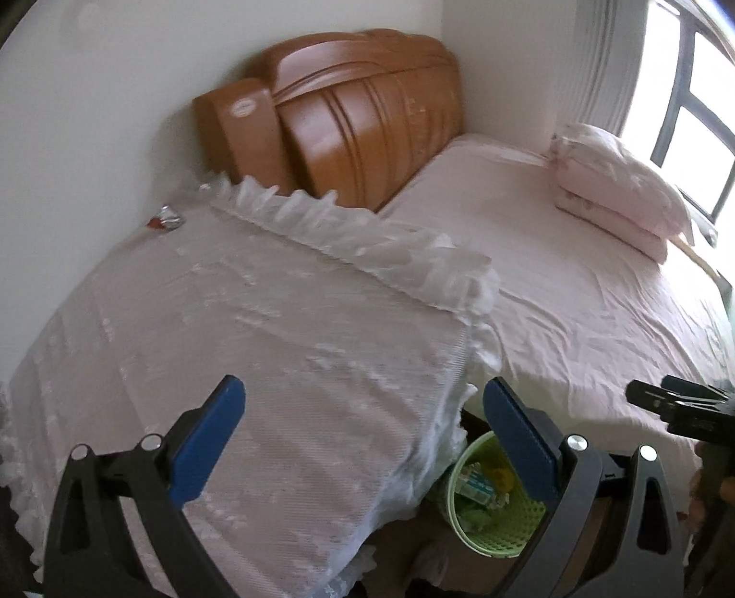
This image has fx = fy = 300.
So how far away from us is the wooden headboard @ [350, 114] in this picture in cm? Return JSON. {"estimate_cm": 64.9}
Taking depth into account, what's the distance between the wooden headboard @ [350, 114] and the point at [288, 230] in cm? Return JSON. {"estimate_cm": 46.7}
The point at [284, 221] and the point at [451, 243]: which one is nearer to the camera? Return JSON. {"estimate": "point at [451, 243]"}
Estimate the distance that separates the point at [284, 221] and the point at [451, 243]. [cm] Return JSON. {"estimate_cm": 22.9}
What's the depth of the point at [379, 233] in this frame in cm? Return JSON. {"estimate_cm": 35.8}
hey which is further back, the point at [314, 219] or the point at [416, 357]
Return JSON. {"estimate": "point at [314, 219]"}
